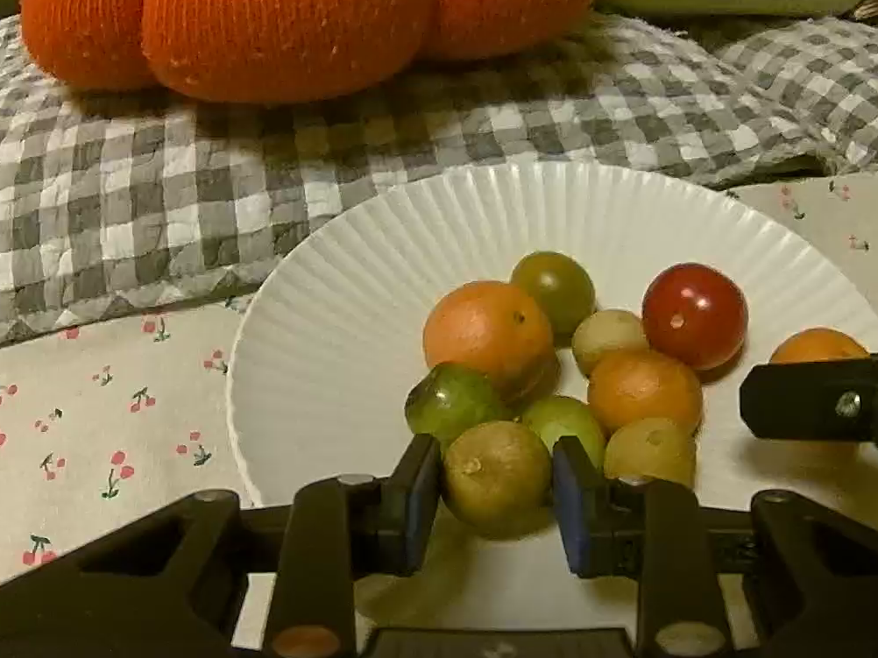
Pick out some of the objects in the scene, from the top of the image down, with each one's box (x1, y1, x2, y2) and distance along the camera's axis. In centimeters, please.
- green cherry tomato: [511, 251, 595, 341]; 22.8 cm
- red cherry tomato: [641, 263, 747, 371]; 20.4 cm
- small orange fruit: [422, 280, 556, 401]; 20.1 cm
- small orange fruit: [769, 327, 869, 364]; 15.9 cm
- small orange fruit: [588, 350, 703, 434]; 19.1 cm
- green cherry tomato: [404, 363, 511, 453]; 18.1 cm

